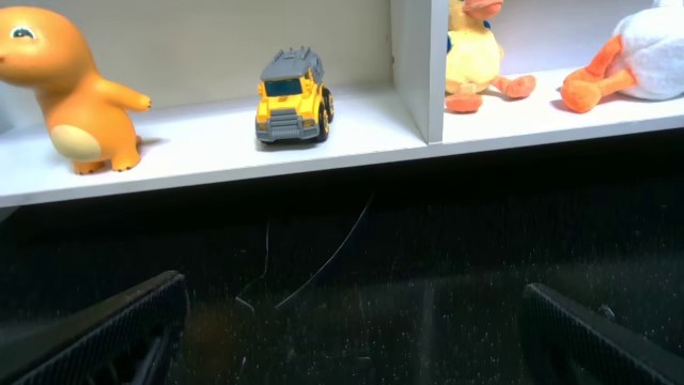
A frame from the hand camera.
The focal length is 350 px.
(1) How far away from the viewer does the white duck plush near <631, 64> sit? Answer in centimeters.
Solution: The white duck plush near <631, 64> sits about 29.1 cm away.
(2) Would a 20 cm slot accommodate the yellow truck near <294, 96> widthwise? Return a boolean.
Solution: true
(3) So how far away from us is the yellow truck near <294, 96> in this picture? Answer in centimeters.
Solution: Around 31.3 cm.
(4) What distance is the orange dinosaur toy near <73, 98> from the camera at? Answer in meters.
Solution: That's 0.289 m.
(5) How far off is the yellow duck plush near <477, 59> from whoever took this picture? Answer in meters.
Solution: It's about 0.332 m away.
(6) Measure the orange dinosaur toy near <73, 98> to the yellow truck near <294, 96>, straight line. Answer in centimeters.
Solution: 18.6 cm or so.
